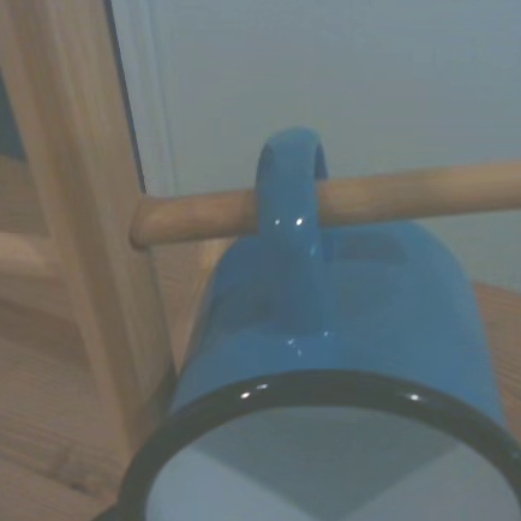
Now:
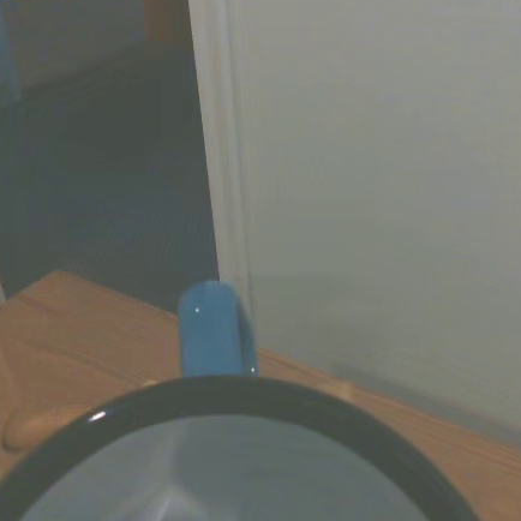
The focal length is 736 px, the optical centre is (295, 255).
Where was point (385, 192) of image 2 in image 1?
[314, 58]
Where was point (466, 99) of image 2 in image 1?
out of view
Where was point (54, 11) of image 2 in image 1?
out of view
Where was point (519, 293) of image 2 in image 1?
[449, 152]
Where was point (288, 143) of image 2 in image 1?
[208, 11]
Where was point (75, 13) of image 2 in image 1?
out of view
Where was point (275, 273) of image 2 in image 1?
[201, 155]
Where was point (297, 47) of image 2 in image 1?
out of view
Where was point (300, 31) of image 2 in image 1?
out of view
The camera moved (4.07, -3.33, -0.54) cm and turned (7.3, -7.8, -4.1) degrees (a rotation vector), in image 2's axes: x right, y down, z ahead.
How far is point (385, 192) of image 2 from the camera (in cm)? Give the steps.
Same point in image 1: (314, 58)
Lens distortion: small
Corrected for the turn = (314, 58) rotated by (-7.3, 7.8, 4.1) degrees = (424, 159)
Shift in x = 424 − 385 = 39 px
Pixels from centre = 424 − 295 = 129 px
Depth = (focal length × move right − pixels from centre × move ahead) ÷ shift = (736 × 4.07 − 129 × (-0.54)) ÷ 39 = (2995.52 − (-69.66)) ÷ 39 = 3065.18 ÷ 39 = 78.6 cm
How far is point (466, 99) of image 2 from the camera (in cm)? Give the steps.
Same point in image 1: out of view, so can't triangulate
Depth by eye ≈ 67.3 cm
